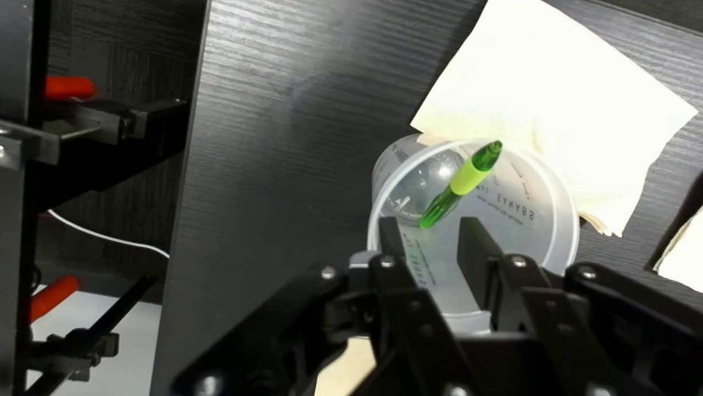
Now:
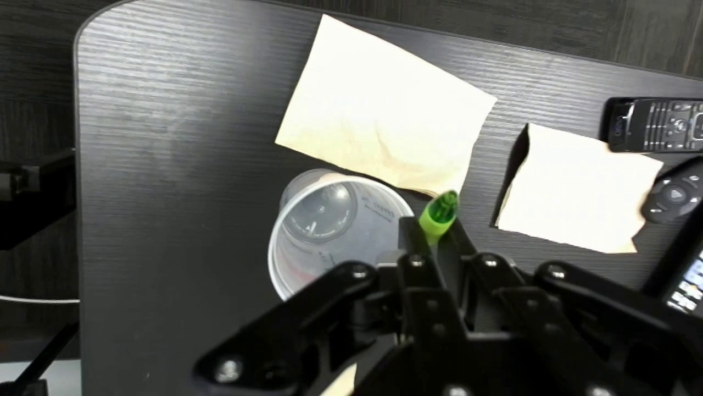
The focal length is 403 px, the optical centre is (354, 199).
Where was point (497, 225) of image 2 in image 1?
[656, 270]
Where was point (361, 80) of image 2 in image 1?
[529, 64]
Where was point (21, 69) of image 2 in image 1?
[133, 16]
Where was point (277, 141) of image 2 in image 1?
[412, 123]
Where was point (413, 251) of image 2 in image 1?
on the gripper
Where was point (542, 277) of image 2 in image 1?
on the gripper
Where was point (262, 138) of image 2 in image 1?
[396, 117]
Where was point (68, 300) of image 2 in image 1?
[142, 244]
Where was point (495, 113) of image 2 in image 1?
[688, 129]
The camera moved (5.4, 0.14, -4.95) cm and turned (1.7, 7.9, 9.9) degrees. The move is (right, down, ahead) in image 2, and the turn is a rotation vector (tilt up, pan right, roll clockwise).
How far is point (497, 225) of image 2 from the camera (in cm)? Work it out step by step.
Same point in image 1: (656, 270)
Lens distortion: small
With the camera's turn undone = (656, 270) rotated by (-1.7, -7.9, -9.9) degrees = (586, 231)
Disparity in x = 586 - 497 = 89 px
Pixels from centre = 586 - 354 = 232 px
Depth = (focal length · move right - pixels from centre · move ahead) / disparity = (403 · 5.4 - 232 · (-4.95)) / 89 = (2176.2 - (-1148.4)) / 89 = 3324.6 / 89 = 37.4 cm
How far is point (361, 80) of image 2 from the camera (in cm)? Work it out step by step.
Same point in image 1: (529, 64)
Lens distortion: small
With the camera's turn undone = (529, 64) rotated by (-1.7, -7.9, -9.9) degrees = (442, 61)
Disparity in x = 442 - 361 = 81 px
Pixels from centre = 442 - 354 = 88 px
Depth = (focal length · move right - pixels from centre · move ahead) / disparity = (403 · 5.4 - 88 · (-4.95)) / 81 = (2176.2 - (-435.6)) / 81 = 2611.8 / 81 = 32.2 cm
